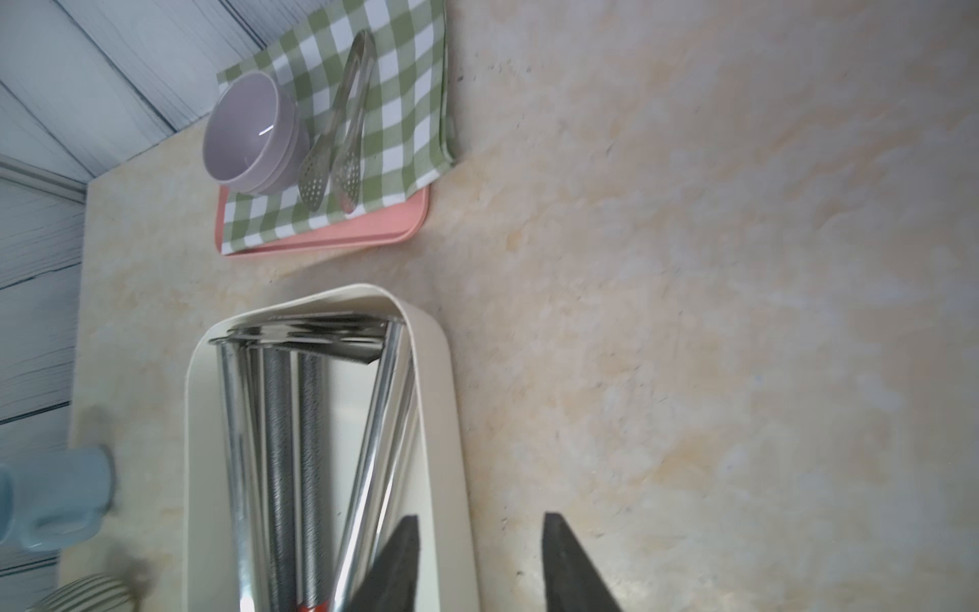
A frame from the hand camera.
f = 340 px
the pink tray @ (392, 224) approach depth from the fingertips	284 mm.
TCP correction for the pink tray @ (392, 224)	Left 94 mm / up 17 mm.
